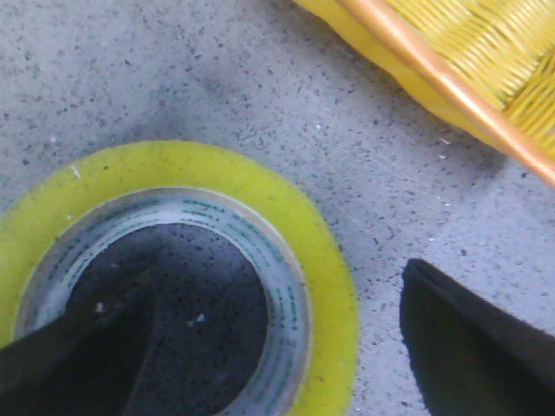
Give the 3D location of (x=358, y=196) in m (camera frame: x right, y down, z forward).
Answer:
(0.036, 0.003, 0.193)

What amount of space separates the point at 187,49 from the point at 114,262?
96mm

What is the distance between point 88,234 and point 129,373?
49 mm

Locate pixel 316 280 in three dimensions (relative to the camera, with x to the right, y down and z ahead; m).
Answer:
(0.011, 0.027, 0.129)

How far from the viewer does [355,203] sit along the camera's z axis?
0.630 ft

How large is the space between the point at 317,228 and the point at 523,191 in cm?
14.1

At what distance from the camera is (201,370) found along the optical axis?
15.8 centimetres

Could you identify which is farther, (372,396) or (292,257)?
(372,396)

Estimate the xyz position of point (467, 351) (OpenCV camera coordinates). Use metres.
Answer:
(0.036, 0.031, 0.082)

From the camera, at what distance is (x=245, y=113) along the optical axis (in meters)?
0.189

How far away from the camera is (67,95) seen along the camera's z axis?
6.73 inches

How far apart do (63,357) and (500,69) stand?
0.183m

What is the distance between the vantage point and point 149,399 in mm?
152

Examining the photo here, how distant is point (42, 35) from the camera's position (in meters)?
0.175

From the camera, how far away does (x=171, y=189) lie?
0.412 ft

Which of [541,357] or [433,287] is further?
[433,287]

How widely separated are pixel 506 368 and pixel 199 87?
15.5 centimetres

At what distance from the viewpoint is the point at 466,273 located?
0.198m

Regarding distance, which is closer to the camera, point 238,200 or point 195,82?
point 238,200

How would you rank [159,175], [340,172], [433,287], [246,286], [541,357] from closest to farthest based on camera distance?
[541,357], [433,287], [159,175], [246,286], [340,172]

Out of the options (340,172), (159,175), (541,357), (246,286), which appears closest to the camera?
(541,357)

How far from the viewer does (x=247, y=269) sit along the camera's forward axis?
0.171 meters

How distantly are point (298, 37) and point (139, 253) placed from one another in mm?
123
